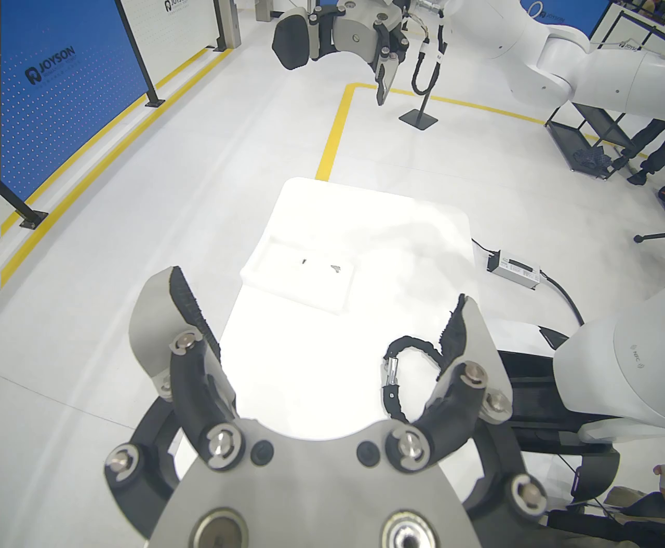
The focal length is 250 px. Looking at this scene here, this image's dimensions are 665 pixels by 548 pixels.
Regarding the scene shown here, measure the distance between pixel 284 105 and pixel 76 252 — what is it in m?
2.050

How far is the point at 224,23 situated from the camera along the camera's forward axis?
9.014 ft

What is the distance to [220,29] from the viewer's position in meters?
2.778

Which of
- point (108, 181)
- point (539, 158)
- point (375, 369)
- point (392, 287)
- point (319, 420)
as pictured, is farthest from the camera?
point (539, 158)

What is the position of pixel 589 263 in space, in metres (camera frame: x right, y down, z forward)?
(1.784, -0.100, 1.512)

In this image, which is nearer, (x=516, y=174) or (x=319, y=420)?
(x=319, y=420)

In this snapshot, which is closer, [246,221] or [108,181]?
[246,221]

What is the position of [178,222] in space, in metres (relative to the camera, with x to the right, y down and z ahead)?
(-0.858, -0.341, 1.501)

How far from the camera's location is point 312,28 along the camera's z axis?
0.846 ft

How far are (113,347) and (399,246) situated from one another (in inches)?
51.31

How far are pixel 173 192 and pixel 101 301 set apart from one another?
32.54 inches

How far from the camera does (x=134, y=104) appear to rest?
2167 millimetres

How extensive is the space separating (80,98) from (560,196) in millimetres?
3631

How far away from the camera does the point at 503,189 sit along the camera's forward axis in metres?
1.836

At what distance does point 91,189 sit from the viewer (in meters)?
1.633

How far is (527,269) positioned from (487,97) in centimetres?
243.8

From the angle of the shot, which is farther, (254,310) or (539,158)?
(539,158)

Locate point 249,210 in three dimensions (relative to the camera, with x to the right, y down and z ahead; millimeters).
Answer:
(-442, -430, 1579)

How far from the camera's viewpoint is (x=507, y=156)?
205.7 centimetres

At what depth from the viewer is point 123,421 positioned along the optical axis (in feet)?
3.113

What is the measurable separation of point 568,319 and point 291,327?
1633 millimetres

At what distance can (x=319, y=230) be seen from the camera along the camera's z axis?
0.714m

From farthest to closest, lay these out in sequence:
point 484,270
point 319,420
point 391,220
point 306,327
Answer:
point 484,270
point 391,220
point 306,327
point 319,420
